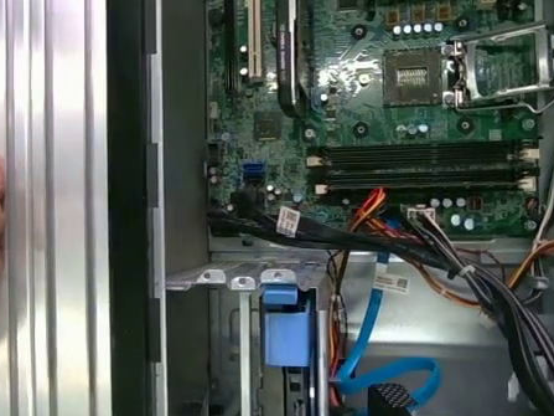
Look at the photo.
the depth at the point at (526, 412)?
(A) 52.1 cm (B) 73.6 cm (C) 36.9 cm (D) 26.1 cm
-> C
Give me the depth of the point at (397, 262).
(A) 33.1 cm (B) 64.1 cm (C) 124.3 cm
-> A
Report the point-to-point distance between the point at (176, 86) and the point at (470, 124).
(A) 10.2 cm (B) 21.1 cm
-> B
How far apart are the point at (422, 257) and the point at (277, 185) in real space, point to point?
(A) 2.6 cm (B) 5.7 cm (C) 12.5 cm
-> C
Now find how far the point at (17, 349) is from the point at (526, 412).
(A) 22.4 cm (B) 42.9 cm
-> B
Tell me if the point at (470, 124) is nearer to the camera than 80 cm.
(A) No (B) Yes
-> B
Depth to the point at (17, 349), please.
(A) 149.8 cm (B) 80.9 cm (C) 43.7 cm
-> C
